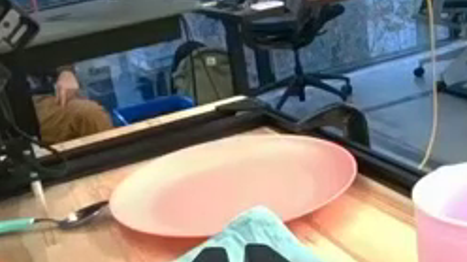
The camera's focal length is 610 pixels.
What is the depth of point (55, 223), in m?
0.641
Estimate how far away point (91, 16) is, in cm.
132.3
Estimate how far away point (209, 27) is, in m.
3.722
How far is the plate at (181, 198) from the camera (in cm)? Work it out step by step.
Real span ≈ 24.7 cm
Edges: (112, 208), (354, 160)
Apparent span = √((354 − 112)² + (208 − 160)²) = 247 px
Depth = focal length × real span ÷ apparent span = 610 × 24.7 ÷ 247 = 61.0 cm
